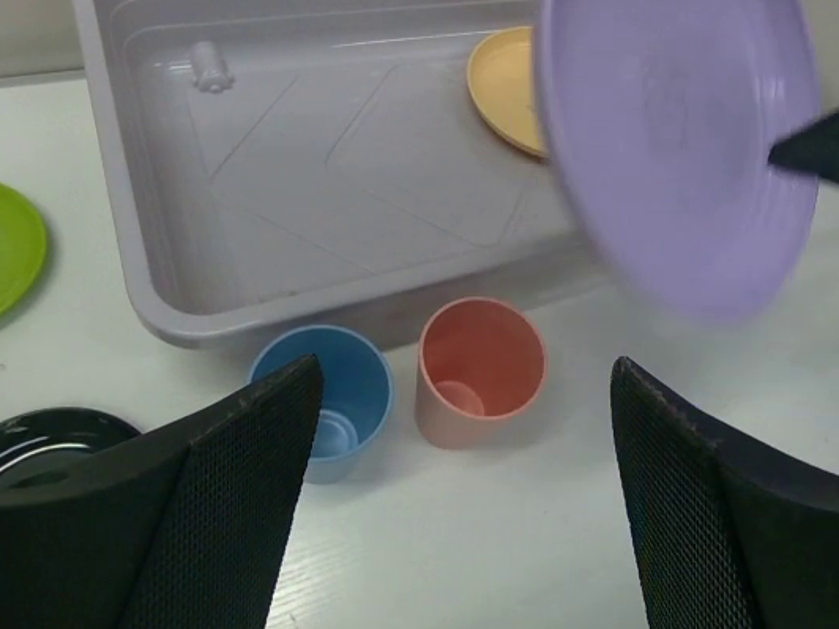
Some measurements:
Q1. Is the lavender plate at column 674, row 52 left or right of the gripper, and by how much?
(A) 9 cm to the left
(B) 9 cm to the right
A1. (B) 9 cm to the right

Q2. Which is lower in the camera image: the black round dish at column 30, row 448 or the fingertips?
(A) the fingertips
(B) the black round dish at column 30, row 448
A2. (B) the black round dish at column 30, row 448

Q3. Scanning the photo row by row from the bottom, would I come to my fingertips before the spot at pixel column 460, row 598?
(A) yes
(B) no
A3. (B) no

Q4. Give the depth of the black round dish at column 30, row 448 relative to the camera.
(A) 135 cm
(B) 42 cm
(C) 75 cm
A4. (B) 42 cm

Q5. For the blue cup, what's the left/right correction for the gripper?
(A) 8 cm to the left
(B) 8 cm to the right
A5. (A) 8 cm to the left

